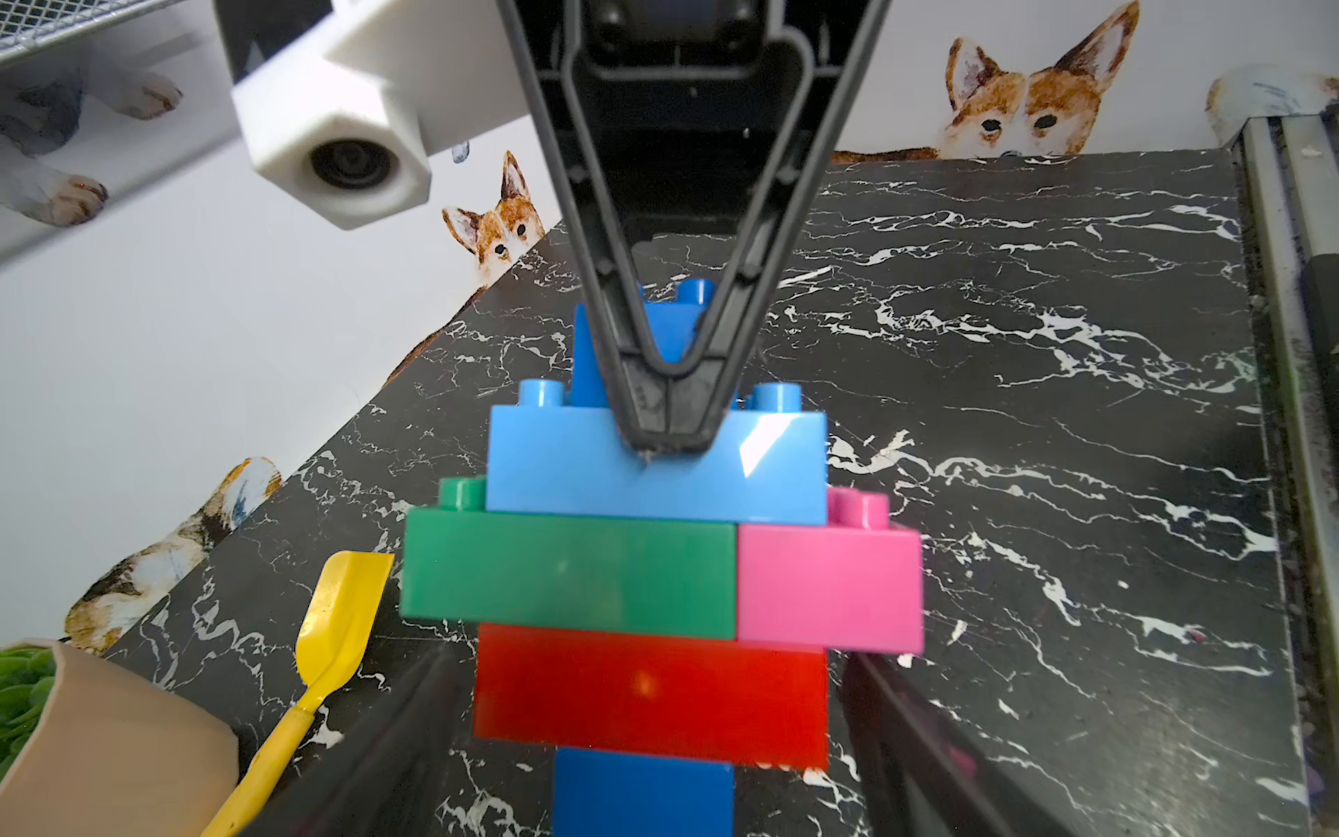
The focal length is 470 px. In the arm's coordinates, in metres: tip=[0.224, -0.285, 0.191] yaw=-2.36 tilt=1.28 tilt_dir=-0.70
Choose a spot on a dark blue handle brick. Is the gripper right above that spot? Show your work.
Dark blue handle brick: pixel (645, 790)
Spot straight below the gripper: (655, 672)
Offset right in the image ~ -0.003 m
Offset up in the image ~ -0.018 m
Image right, in the arm's axes = (cos(yaw), sin(yaw)) = (cos(-2.36), sin(-2.36)) = (-0.710, -0.704)
Image up, in the arm's axes = (-sin(yaw), cos(yaw)) = (0.704, -0.710)
Move = offset right * image right + offset up * image up = -0.003 * (-0.710, -0.704) + (-0.018) * (0.704, -0.710) = (-0.011, 0.015) m
Goal = tip + move = (0.224, -0.285) + (-0.011, 0.015) = (0.213, -0.270) m
Distance to move = sqrt((-0.011)**2 + 0.015**2) = 0.019 m
Lined up (within 0.02 m)? 0.019 < 0.02, so yes
